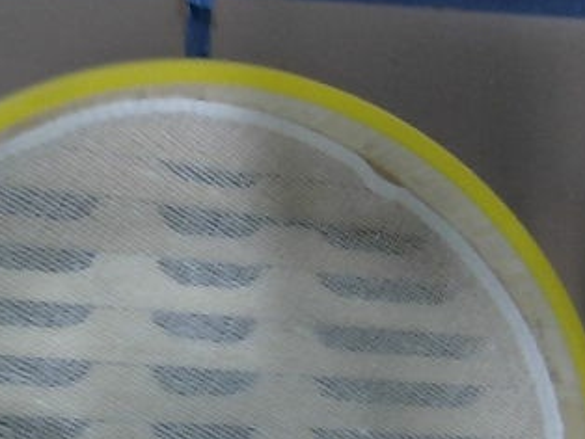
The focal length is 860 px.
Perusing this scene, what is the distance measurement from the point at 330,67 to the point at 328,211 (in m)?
0.055

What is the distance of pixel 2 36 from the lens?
265 mm

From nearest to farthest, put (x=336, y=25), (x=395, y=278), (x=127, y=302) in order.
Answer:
1. (x=127, y=302)
2. (x=395, y=278)
3. (x=336, y=25)

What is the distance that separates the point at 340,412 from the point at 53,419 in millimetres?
87

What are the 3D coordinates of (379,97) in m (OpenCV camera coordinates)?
(0.029, -0.041, 0.303)

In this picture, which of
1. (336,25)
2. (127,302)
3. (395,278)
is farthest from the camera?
(336,25)

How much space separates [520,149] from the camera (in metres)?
0.319

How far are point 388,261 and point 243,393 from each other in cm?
6.3

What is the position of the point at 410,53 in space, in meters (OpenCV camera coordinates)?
(0.040, -0.057, 0.311)

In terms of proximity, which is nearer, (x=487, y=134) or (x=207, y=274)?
(x=207, y=274)

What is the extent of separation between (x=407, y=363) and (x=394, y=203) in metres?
0.051

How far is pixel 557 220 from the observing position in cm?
32.1

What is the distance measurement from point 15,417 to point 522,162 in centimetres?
19.5

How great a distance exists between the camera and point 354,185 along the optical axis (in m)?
0.276

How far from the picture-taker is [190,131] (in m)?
0.261

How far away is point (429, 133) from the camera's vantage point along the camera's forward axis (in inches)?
12.13

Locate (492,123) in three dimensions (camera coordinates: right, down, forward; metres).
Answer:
(0.070, -0.033, 0.317)

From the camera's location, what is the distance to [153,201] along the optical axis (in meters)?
0.257

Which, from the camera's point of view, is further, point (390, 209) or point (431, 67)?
point (431, 67)

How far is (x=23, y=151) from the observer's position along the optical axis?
9.76 inches

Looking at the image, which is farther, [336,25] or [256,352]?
[336,25]

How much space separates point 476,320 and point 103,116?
13.3cm

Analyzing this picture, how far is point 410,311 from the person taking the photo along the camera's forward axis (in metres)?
0.277
